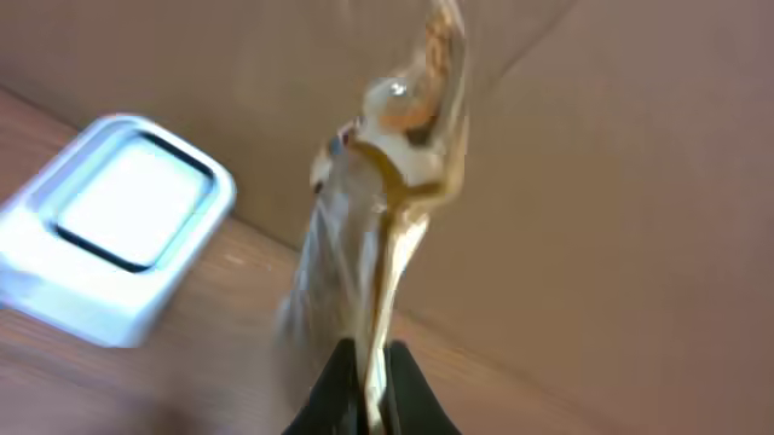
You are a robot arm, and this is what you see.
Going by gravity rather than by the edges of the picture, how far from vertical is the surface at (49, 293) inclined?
About 6 degrees.
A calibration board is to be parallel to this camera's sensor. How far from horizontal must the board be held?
About 49 degrees.
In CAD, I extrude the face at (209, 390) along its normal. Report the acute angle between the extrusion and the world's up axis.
About 0 degrees.
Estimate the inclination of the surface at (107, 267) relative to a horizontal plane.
About 19 degrees.
